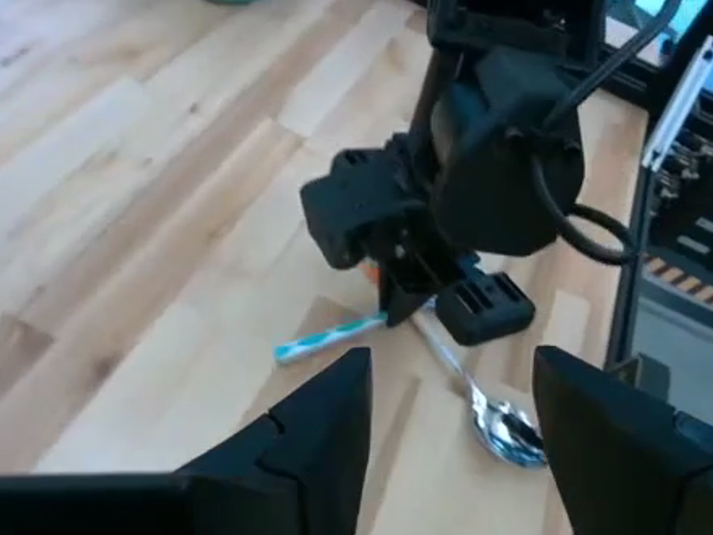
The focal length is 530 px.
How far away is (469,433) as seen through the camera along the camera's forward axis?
366mm

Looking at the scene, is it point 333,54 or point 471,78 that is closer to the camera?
point 471,78

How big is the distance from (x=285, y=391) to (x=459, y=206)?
201 mm

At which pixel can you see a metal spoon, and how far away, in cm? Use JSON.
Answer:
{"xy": [503, 427], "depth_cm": 36.0}

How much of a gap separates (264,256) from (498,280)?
0.192 m

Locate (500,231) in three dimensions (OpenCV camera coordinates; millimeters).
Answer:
(65, -16, 231)

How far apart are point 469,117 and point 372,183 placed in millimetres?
97

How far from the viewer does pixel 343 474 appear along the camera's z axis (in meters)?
0.076

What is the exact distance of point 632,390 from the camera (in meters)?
0.079

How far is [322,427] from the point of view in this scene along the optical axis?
70 mm

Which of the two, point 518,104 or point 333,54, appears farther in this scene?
point 333,54

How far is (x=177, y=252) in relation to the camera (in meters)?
0.409

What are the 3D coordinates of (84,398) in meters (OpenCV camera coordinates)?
(-0.169, 0.082, 0.341)

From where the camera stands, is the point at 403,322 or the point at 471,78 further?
the point at 403,322

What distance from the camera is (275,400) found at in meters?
0.359

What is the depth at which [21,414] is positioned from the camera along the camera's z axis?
1.083 ft

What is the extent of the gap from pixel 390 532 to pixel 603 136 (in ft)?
1.612

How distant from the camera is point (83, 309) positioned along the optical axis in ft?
1.224
